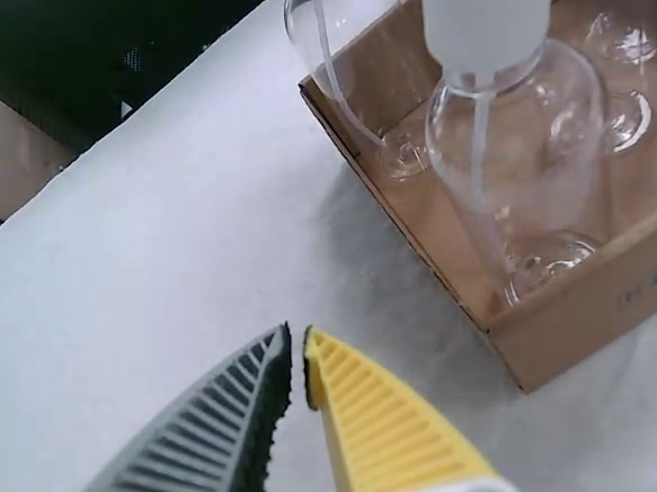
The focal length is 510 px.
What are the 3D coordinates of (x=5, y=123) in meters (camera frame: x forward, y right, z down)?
(0.670, -0.429, -0.163)

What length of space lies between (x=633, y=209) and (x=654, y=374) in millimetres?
53

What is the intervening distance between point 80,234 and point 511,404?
0.252 metres

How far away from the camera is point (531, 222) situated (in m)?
0.119

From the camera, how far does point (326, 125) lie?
0.642 feet

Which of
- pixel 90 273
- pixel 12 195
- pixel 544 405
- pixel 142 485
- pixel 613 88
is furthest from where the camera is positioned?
pixel 12 195

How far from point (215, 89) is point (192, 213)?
0.085 m

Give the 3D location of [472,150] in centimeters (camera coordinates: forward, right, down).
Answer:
(10.4, 2.9, -1.9)

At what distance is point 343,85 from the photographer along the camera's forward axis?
18.4cm

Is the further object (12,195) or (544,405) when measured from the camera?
(12,195)

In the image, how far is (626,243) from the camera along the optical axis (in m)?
0.116

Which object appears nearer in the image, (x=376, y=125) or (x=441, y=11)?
(x=441, y=11)

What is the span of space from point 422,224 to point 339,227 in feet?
0.118

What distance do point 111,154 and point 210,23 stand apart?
0.728 ft

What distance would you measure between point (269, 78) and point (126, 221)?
11.3cm

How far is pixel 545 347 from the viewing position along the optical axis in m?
0.136

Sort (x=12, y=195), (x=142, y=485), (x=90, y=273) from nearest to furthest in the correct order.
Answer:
(x=142, y=485)
(x=90, y=273)
(x=12, y=195)

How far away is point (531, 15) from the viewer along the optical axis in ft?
0.274

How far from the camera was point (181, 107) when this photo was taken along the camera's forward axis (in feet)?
1.017

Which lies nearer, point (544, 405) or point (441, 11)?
point (441, 11)

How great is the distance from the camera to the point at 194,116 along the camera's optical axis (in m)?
0.300

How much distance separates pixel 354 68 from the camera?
182mm

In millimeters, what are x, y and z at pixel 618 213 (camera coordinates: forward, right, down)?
(170, 94, -11)
